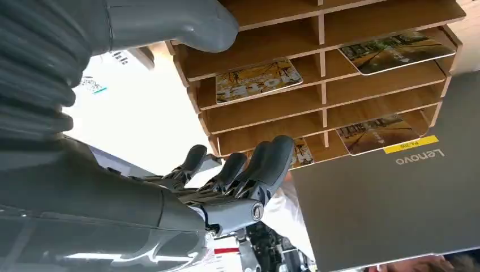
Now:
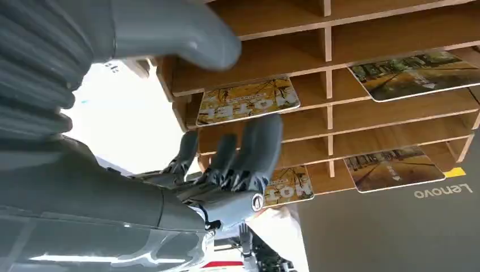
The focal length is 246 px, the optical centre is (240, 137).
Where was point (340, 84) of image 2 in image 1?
[331, 64]
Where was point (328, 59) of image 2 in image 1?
[321, 42]
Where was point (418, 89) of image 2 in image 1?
[396, 63]
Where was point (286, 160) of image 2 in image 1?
[287, 133]
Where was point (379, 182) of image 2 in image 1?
[367, 146]
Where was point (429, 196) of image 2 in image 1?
[408, 162]
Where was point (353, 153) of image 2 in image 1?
[344, 124]
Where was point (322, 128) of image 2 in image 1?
[317, 103]
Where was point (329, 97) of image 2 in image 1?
[322, 75]
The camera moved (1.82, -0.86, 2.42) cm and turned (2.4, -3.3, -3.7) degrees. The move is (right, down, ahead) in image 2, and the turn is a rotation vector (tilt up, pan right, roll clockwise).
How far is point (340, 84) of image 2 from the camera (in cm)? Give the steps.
Same point in image 1: (331, 64)
Lens distortion: small
Without the rotation = (331, 64) rotated by (-2.4, 3.3, 3.7) degrees = (351, 80)
Shift in x = 351 - 340 = 11 px
Pixels from centre = 351 - 240 = 111 px
Depth = (focal length × move right - pixels from centre × move ahead) / shift = (246 × 1.82 - 111 × 2.42) / 11 = (447.72 - 268.62) / 11 = 179.1 / 11 = 16.3 cm
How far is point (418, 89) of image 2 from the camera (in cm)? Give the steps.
Same point in image 1: (396, 63)
Lens distortion: small
Without the rotation = (396, 63) rotated by (-2.4, 3.3, 3.7) degrees = (419, 82)
Shift in y = 82 - 89 = -7 px, too small to triangulate
Depth ≈ 11.7 cm
